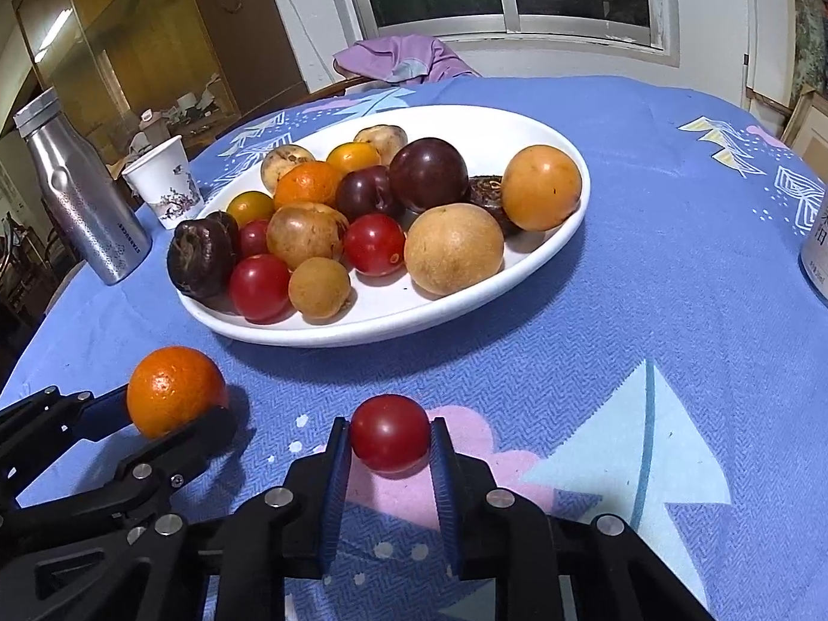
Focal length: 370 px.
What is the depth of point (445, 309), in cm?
12.2
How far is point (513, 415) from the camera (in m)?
0.13
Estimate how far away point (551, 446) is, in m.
0.12
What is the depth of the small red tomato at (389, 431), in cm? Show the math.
Actual span: about 2.6 cm
Edges: (389, 394), (389, 473)
Span in pixels = 473 - 394 = 79 px
Depth = focal length * actual span / span in pixels = 370 * 2.6 / 79 = 12.2 cm
